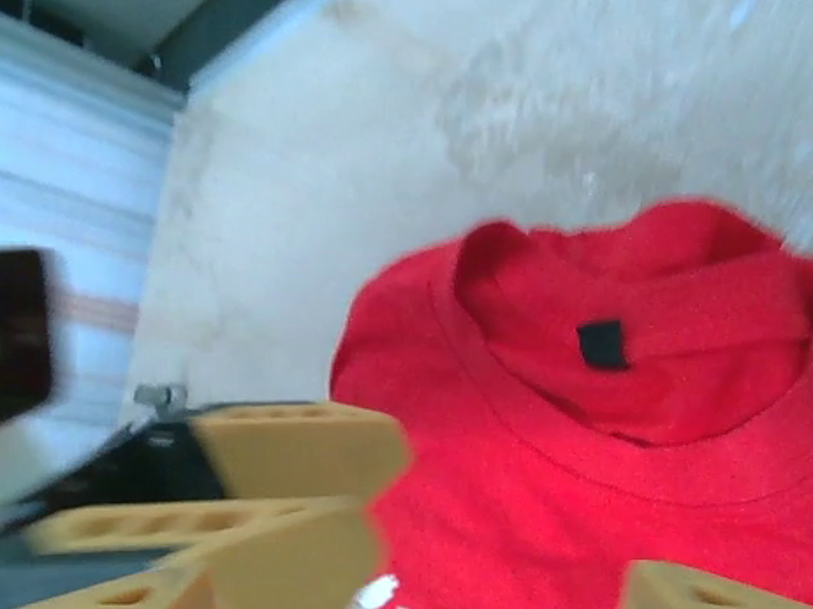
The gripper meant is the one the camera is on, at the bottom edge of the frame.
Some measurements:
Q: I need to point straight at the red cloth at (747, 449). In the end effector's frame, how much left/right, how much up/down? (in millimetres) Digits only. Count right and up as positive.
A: (90, -40)
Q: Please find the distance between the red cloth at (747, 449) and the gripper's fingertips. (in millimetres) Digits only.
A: 134
